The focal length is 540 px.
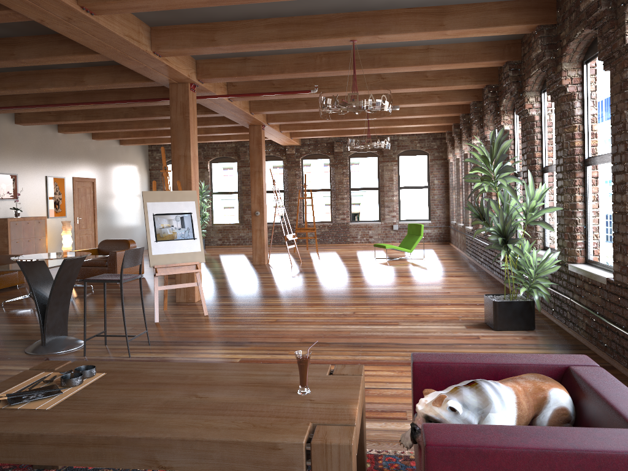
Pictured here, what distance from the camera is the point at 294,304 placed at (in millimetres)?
7313

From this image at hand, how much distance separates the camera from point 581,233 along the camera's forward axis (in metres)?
5.42

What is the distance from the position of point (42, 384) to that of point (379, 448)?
70.3 inches

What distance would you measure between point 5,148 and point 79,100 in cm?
268

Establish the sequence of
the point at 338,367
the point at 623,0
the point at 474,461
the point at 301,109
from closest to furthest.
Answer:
1. the point at 474,461
2. the point at 338,367
3. the point at 623,0
4. the point at 301,109

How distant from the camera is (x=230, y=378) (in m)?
2.60

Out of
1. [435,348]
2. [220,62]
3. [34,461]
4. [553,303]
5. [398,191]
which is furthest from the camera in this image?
[398,191]

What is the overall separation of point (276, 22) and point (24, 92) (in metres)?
4.50

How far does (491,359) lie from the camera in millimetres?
2647

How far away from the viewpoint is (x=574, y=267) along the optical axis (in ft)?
17.2

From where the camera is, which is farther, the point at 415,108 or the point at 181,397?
the point at 415,108

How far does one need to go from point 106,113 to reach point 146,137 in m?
2.98

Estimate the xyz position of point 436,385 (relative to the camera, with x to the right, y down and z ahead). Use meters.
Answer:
(0.59, 0.84, 2.61)

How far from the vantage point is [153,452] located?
1970 mm

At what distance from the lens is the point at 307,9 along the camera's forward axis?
5.68 metres

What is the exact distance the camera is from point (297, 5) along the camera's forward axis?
555 centimetres

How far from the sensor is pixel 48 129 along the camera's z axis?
12.3m

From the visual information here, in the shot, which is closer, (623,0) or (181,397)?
(181,397)

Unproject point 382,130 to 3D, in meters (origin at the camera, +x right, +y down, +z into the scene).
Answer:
(1.84, -2.12, 14.48)

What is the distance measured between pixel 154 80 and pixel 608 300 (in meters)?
5.97

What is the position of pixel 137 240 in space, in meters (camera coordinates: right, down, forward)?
(-5.34, 0.90, 16.46)

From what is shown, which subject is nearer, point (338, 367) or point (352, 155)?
point (338, 367)

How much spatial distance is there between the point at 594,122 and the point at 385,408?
3.48 meters
